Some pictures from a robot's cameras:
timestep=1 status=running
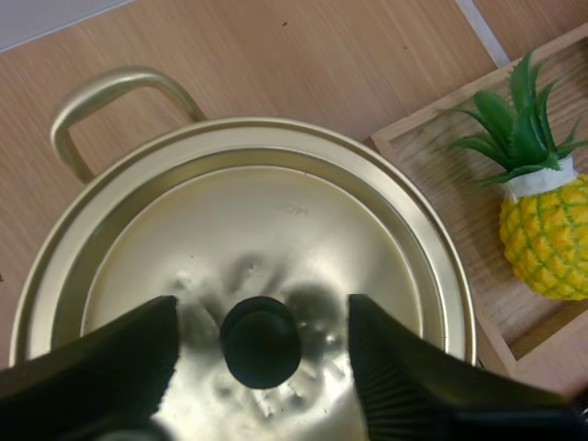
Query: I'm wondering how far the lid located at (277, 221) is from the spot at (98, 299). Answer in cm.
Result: 7.4
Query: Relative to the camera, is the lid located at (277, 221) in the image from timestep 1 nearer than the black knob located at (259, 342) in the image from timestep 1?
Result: No.
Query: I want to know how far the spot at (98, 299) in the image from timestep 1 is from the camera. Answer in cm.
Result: 13.4
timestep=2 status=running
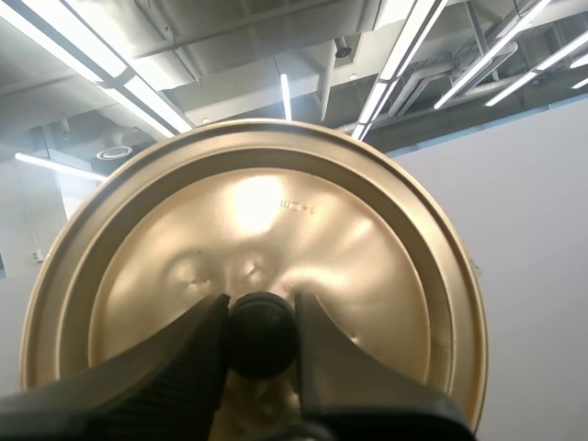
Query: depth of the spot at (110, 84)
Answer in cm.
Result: 198.1
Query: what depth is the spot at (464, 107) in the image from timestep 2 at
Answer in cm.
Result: 538.0
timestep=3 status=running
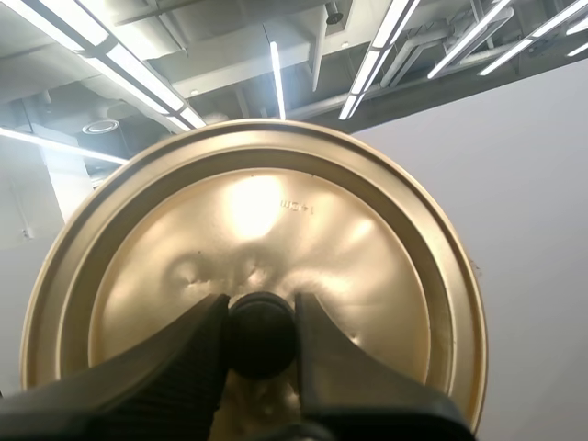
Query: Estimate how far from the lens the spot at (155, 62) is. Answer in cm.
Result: 351.2
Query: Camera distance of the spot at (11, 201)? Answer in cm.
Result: 380.9
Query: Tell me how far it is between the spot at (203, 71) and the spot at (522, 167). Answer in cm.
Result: 405.2
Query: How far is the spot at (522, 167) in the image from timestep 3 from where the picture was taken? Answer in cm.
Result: 53.3
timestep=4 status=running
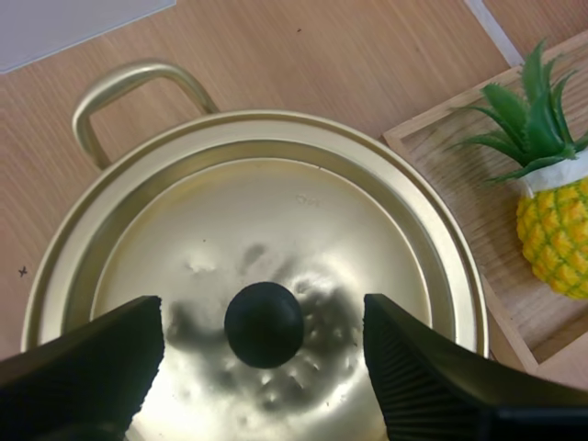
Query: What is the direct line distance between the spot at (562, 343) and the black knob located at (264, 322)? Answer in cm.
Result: 18.1
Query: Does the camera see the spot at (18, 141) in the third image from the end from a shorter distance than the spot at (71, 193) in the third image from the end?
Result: Yes.
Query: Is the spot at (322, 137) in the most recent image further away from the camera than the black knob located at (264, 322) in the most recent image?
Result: Yes.
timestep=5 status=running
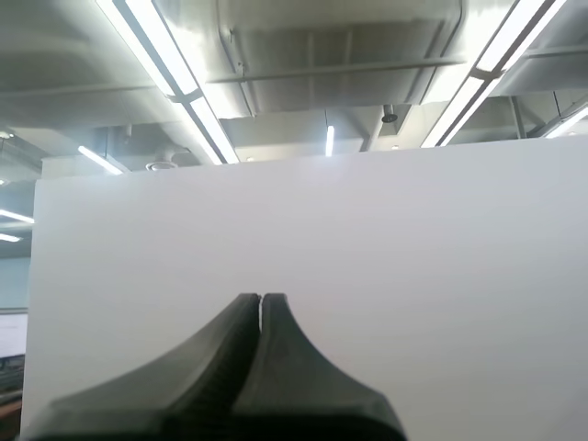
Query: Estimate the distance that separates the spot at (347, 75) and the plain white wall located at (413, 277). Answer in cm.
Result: 211.3
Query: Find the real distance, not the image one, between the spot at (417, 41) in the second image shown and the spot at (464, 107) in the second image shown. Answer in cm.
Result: 330.4
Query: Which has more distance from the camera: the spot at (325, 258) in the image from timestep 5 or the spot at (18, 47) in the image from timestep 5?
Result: spot at (18, 47) in the image from timestep 5
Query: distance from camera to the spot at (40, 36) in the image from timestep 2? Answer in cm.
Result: 149.9
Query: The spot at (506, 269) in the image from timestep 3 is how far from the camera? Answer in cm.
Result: 54.0
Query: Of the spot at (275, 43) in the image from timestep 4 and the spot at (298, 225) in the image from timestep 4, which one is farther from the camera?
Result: spot at (275, 43) in the image from timestep 4
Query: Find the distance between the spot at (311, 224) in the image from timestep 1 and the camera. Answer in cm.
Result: 14.6
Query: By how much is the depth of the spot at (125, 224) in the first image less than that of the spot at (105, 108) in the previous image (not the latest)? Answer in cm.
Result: 8.4
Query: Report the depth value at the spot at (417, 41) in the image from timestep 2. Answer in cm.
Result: 254.4
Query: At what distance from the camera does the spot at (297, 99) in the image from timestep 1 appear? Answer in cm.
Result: 22.8
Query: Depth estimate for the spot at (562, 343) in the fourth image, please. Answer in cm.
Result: 19.9
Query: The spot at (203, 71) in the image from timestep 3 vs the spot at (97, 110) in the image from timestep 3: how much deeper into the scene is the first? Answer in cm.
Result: 57.6
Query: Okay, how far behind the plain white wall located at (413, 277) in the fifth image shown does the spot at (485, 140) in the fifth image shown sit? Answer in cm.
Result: 391.5
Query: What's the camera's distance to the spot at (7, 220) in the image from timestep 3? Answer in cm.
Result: 380.8
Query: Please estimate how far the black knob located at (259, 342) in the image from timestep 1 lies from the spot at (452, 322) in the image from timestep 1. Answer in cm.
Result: 8.3
